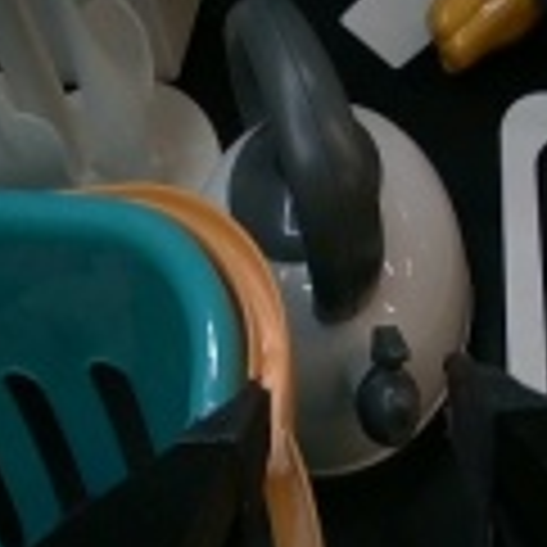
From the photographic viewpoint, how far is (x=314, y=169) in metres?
0.217

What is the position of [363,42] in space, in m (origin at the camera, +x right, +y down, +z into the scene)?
(0.056, -0.106, 0.435)

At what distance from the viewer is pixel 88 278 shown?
0.203 m

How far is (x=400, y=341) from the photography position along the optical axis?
23.2 cm

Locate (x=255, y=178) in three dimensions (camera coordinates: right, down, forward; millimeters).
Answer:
(-6, -27, 271)

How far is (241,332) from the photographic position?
17.6 centimetres

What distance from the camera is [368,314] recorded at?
9.96 inches

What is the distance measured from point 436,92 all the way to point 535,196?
12.1cm

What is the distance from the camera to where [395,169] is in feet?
0.916

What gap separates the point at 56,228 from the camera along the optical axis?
196 millimetres

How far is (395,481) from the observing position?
0.294 meters

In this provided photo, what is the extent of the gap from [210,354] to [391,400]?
3.10 inches

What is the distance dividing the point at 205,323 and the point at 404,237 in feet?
0.378

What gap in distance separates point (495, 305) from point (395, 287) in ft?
0.287

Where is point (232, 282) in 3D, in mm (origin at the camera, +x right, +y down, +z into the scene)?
(-10, 2, 183)

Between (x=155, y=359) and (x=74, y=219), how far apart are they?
39 mm

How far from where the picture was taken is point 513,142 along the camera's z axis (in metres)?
0.313

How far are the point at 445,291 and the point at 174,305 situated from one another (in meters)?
0.131
